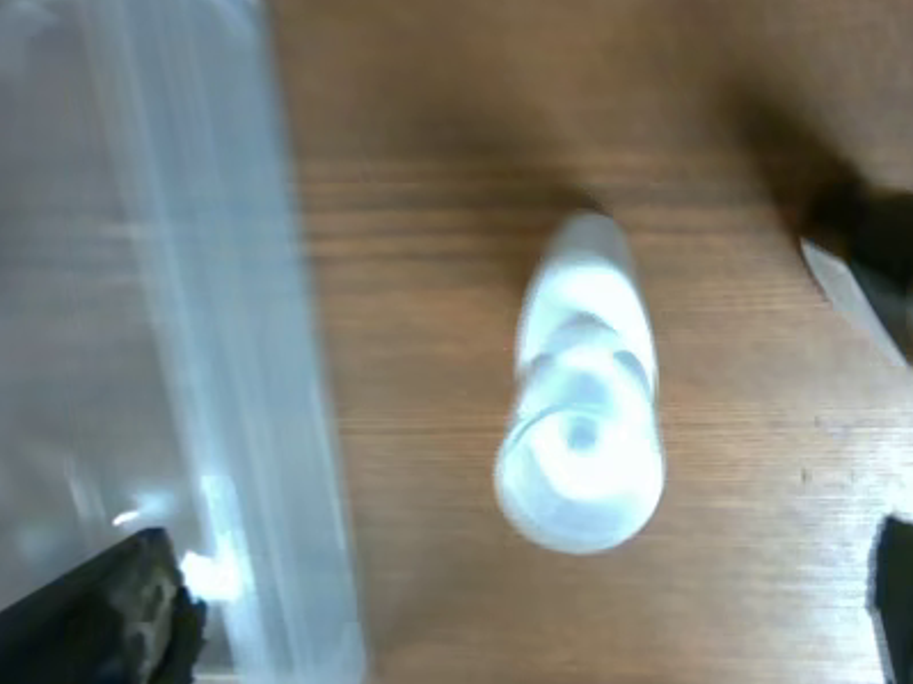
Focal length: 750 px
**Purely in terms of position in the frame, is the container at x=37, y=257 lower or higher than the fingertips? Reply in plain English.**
In the frame, the container at x=37, y=257 appears higher than the fingertips.

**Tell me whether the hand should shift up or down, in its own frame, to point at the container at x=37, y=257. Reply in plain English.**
Go down.

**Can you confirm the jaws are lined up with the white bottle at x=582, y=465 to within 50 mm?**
Yes.

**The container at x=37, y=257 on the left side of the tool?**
Yes.

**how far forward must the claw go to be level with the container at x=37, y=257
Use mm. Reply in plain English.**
The container at x=37, y=257 is 203 mm ahead.

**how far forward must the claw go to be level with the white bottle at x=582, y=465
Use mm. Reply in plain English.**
Estimated 38 mm.

